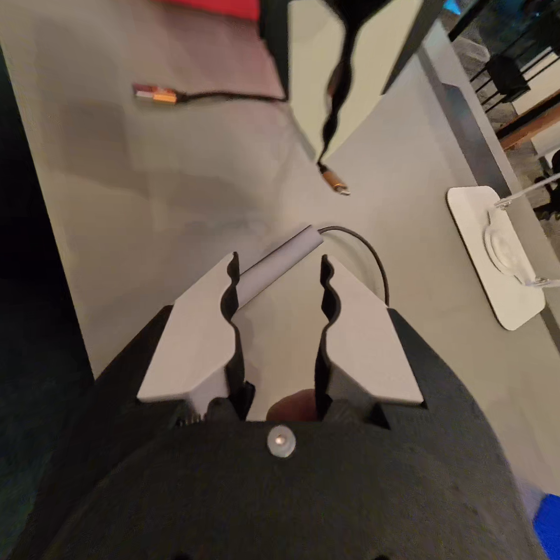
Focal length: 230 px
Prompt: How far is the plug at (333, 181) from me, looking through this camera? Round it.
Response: 7 in

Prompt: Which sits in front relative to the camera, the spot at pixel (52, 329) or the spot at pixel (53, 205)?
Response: the spot at pixel (53, 205)

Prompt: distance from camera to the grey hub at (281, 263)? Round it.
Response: 8 in

